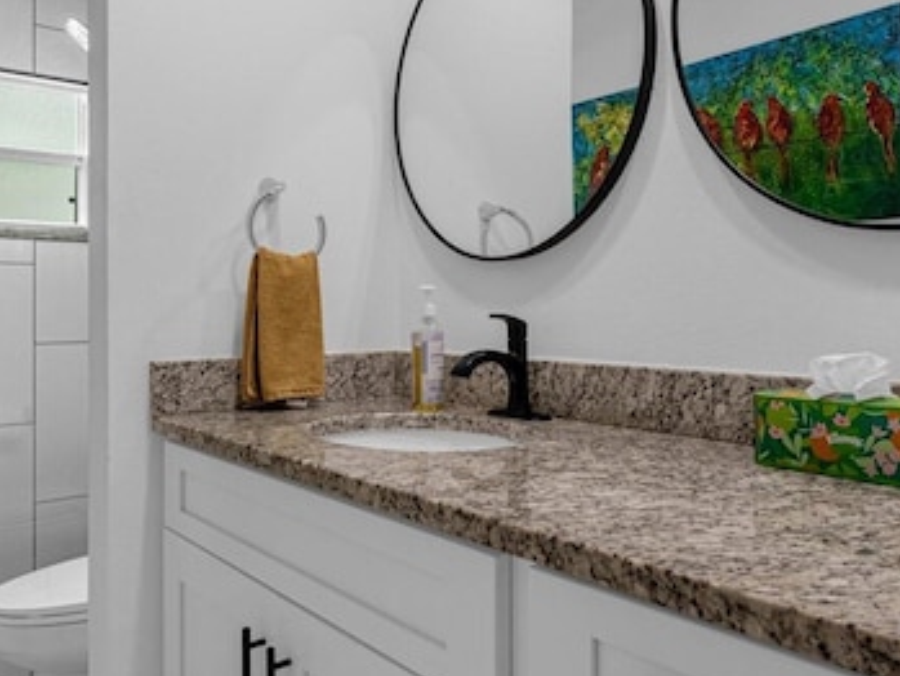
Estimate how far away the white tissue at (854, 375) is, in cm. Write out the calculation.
Edges: (809, 375), (891, 375)
Actual size ≈ 10.1 cm
Apparent size = 891 - 809 = 82 px
Focal length ≈ 810 px
Depth = focal length × actual size / apparent size = 810 × 10.1 / 82 = 99.8 cm
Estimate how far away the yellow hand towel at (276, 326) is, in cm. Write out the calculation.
Edges: (278, 250), (278, 404)
Actual size ≈ 30.3 cm
Apparent size = 404 - 250 = 154 px
Depth = focal length × actual size / apparent size = 810 × 30.3 / 154 = 159.4 cm
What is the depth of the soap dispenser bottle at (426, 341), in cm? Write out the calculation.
Edges: (428, 285), (427, 412)
Actual size ≈ 24.8 cm
Apparent size = √((428 - 427)² + (412 - 285)²) = 127 px
Depth = focal length × actual size / apparent size = 810 × 24.8 / 127 = 158.2 cm
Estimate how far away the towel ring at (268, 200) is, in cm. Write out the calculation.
Edges: (244, 220), (326, 220)
Actual size ≈ 16.9 cm
Apparent size = 326 - 244 = 82 px
Depth = focal length × actual size / apparent size = 810 × 16.9 / 82 = 166.9 cm
